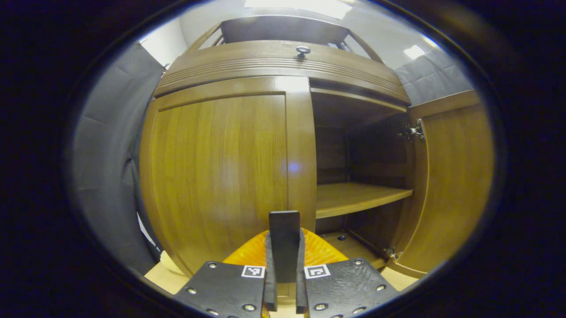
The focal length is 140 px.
From this vantage point, how far off is pixel (169, 144) (centimetres)? -> 12.8 cm
From this vantage point, how far off is pixel (208, 174) (centimetres)? -> 13.2 cm
From this vantage point, how far off is pixel (221, 254) (centimetres)? -> 13.0 cm
From this vantage point, how far off is pixel (208, 190) (centimetres)? -> 13.2 cm
From this vantage point, how far off is pixel (220, 106) (centimetres)? -> 13.2 cm
From this vantage point, how far off is pixel (225, 199) (centimetres)? -> 13.2 cm
Could you estimate how far pixel (227, 134) is from the camera (centimetres)? -> 13.3 cm
How far is pixel (169, 144) from pixel (227, 134) (centimetres)? -> 8.0 cm
